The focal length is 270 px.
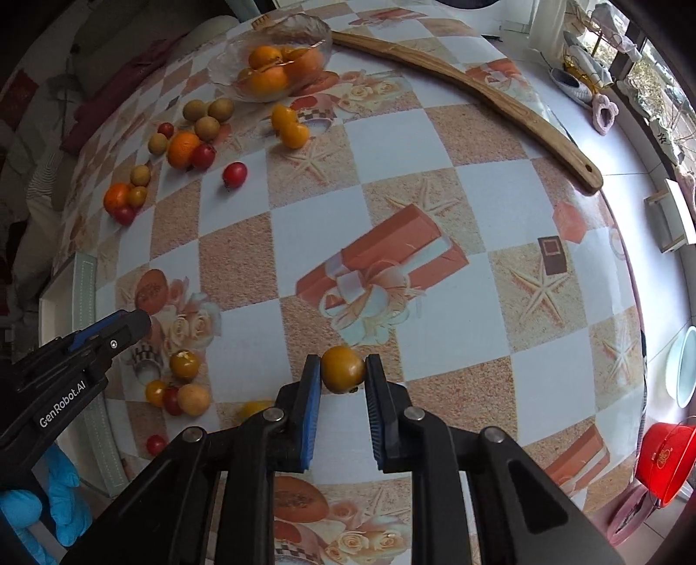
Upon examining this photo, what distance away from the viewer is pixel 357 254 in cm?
16.1

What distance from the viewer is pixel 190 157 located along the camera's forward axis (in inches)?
7.39

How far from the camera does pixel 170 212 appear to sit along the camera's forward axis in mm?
203

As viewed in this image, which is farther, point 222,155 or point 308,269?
point 222,155

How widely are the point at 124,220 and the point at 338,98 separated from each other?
9.65 inches

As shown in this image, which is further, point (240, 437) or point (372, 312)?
point (372, 312)

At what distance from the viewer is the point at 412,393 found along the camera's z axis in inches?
5.61

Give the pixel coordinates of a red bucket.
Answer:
(664, 456)

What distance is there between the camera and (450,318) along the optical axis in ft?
0.47

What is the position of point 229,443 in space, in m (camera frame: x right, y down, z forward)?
(-0.033, 0.043, 0.064)

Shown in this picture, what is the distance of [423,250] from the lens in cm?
15.2

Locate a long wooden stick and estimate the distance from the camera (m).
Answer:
[483, 91], 0.147 m

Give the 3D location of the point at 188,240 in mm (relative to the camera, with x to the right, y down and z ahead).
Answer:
(-126, -46, 191)

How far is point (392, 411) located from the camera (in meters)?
0.08

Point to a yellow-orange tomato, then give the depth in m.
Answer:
(342, 370), 0.108 m

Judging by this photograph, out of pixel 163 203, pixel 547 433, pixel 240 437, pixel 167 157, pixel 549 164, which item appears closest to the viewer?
pixel 240 437

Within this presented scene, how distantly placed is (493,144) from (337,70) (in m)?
0.16

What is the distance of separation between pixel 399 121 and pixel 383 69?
0.265 ft

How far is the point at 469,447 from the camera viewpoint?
62 mm

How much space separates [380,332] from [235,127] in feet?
0.74
